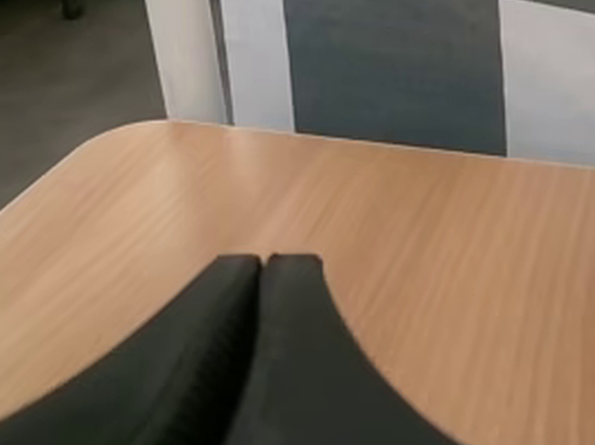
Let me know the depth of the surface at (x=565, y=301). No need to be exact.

That's 14 inches.

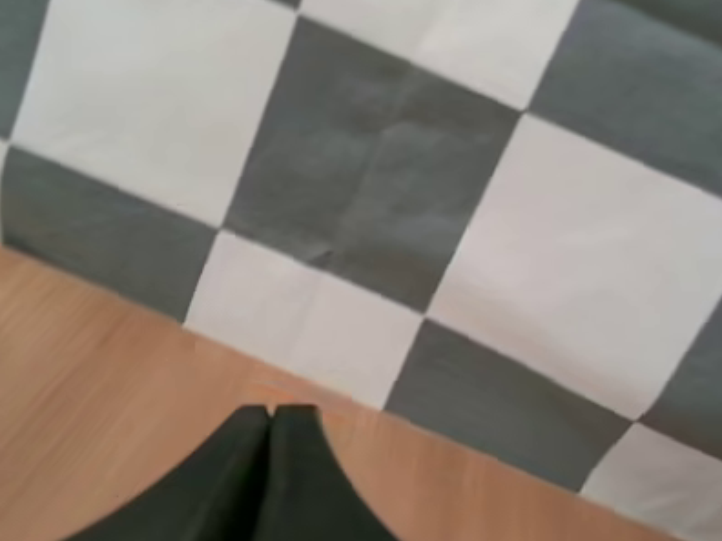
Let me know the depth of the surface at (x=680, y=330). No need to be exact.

That's 17 inches.

